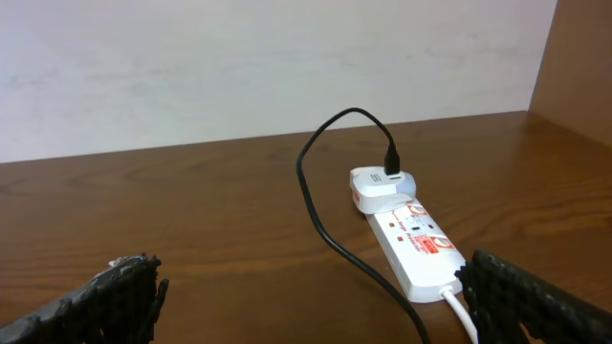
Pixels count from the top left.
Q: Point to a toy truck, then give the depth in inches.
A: I'd need a view that shows the toy truck, and this one doesn't.
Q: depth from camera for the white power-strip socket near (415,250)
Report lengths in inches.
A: 11.9 inches
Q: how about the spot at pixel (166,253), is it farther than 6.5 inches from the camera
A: yes
